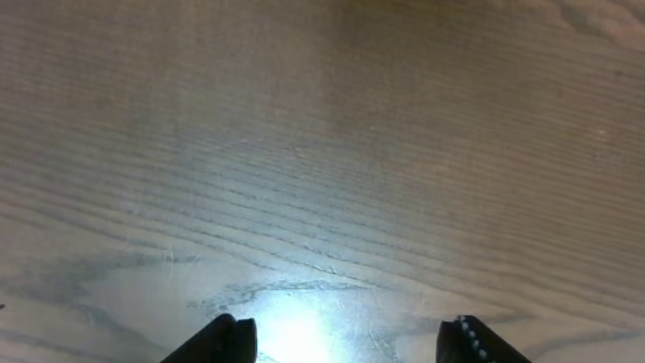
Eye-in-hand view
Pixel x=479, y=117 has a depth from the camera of twenty-four centimetres.
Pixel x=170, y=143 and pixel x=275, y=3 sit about ten centimetres from each other.
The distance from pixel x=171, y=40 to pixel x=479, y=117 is eighteen centimetres.
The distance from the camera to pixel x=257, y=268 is twenty-five centimetres.
